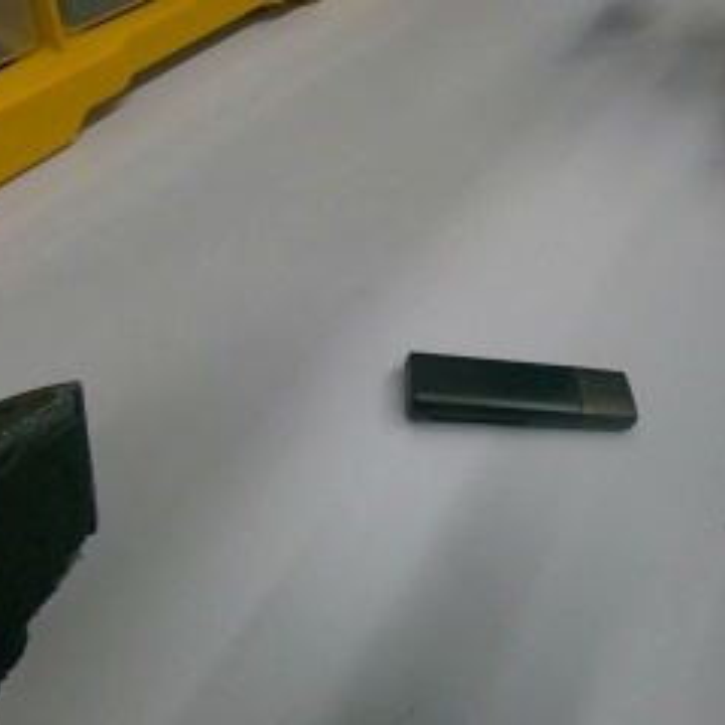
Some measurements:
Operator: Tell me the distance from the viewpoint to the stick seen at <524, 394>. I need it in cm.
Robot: 17.2cm
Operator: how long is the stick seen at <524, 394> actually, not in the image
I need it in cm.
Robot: 6.2cm
